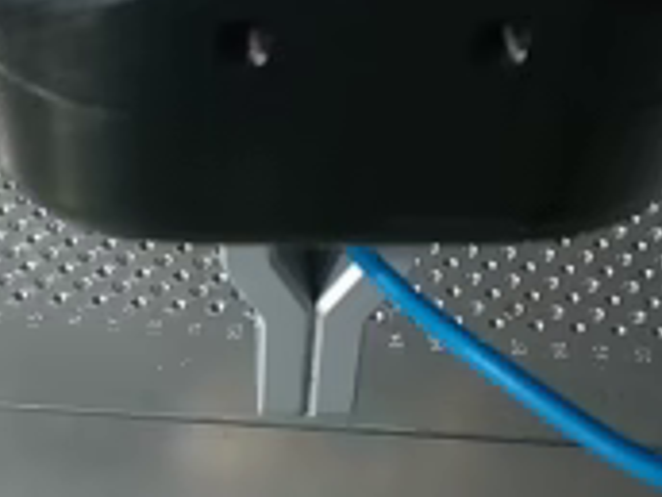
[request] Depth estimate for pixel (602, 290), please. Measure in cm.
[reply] 61.5
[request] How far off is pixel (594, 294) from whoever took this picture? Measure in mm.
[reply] 612
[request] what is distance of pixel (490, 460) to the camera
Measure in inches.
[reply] 21.0
